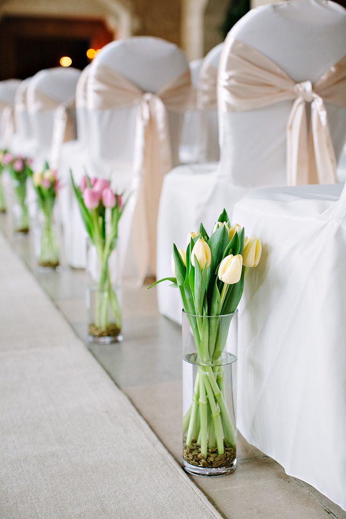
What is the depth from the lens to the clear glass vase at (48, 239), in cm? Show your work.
Opposite edges: (49, 209), (49, 268)
True size across the view: about 32.9 cm
Apparent size = 268 - 209 = 59 px
Focal length: about 630 px
Distance from the camera = focal length * true size / apparent size = 630 * 32.9 / 59 = 351.3 cm
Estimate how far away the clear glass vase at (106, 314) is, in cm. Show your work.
Opposite edges: (96, 285), (98, 342)
True size across the view: about 21.5 cm
Apparent size = sqrt((98 - 96)^2 + (342 - 285)^2) = 57 px
Distance from the camera = focal length * true size / apparent size = 630 * 21.5 / 57 = 237.6 cm
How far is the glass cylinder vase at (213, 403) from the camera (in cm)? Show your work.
Opposite edges: (210, 316), (210, 475)
True size across the view: about 35.4 cm
Apparent size = 475 - 316 = 159 px
Distance from the camera = focal length * true size / apparent size = 630 * 35.4 / 159 = 140.3 cm
